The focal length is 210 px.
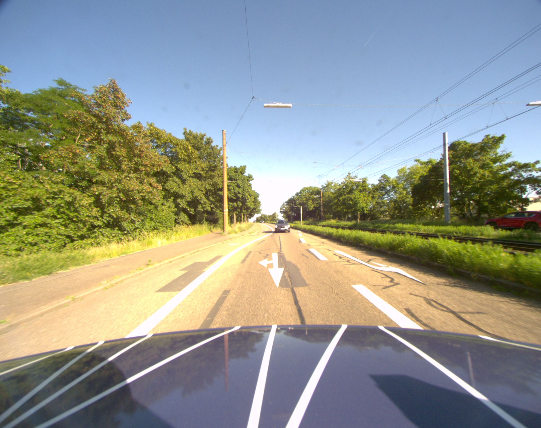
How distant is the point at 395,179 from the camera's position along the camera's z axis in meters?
53.9

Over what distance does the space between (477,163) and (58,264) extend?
131 feet

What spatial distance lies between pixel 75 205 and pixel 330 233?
1482 cm

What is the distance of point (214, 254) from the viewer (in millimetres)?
10791

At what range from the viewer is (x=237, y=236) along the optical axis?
2045 cm

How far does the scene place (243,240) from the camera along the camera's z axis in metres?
18.0

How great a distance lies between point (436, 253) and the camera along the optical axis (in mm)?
5942

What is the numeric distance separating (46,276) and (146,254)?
4.31 meters

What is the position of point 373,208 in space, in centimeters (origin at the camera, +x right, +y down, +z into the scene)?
(2619, -122, 5219)

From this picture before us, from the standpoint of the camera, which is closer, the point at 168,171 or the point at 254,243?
the point at 254,243

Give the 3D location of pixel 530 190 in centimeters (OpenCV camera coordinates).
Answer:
(2787, -245, 2169)

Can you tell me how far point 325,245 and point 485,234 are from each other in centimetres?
965

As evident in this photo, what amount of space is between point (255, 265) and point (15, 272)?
6669 millimetres

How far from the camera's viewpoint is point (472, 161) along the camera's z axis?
951 inches

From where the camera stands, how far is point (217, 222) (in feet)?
109

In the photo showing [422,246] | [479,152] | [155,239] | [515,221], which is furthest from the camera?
[479,152]

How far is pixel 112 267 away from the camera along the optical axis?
781 centimetres

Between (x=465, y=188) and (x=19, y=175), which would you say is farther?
(x=465, y=188)

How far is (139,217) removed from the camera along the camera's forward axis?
591 inches

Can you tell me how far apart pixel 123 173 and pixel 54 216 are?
527 cm

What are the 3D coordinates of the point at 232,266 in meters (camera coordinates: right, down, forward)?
(-1.40, 1.96, 7.70)

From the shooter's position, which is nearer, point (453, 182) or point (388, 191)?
point (453, 182)

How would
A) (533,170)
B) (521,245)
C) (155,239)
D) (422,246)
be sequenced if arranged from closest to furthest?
(422,246), (521,245), (155,239), (533,170)
